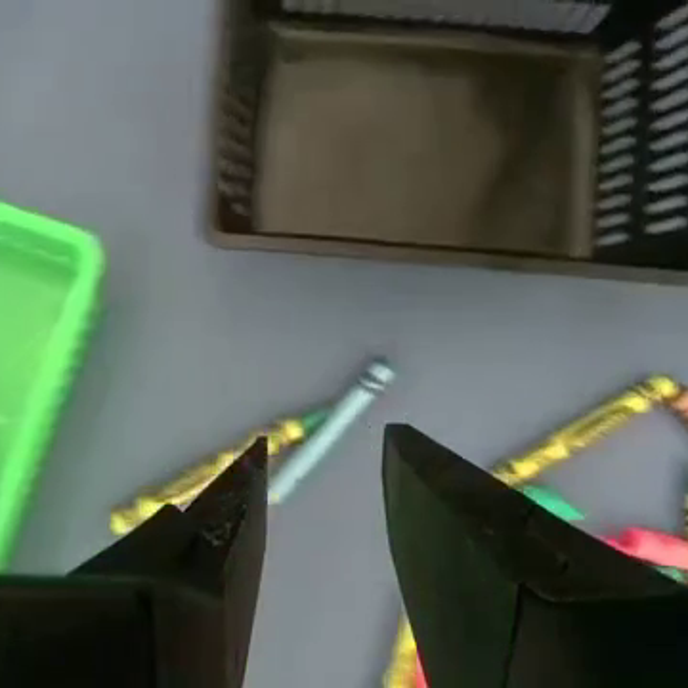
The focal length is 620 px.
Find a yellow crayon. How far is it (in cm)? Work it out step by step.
Position in the image: (289, 430)
Edges: (110, 528), (324, 412)
Apparent size = sqrt((324 - 110)**2 + (528 - 412)**2) = 243 px
Physical size ~ 9.1 cm
Depth = focal length * physical size / apparent size = 620 * 9.1 / 243 = 23.2 cm
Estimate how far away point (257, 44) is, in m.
0.228
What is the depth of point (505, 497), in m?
0.077
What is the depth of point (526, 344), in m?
0.237
